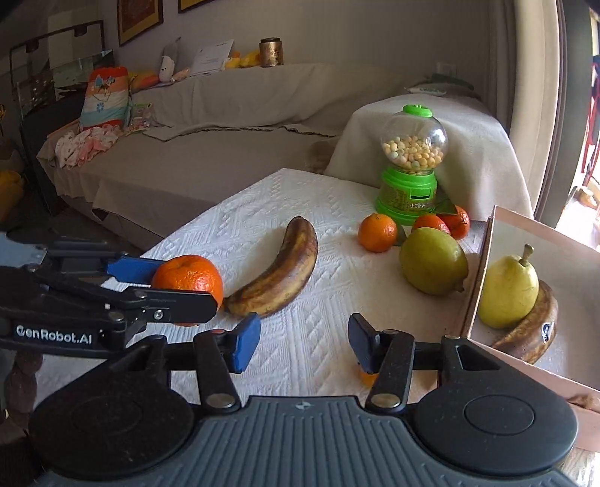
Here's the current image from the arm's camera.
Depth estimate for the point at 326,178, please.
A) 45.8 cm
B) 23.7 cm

A

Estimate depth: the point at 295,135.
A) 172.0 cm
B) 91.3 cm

B

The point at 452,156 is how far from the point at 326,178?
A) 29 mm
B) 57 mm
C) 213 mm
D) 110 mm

C

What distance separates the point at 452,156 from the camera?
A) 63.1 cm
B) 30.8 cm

B

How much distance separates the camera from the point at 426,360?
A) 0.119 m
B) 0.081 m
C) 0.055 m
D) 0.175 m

B

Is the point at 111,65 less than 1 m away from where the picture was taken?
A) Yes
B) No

B

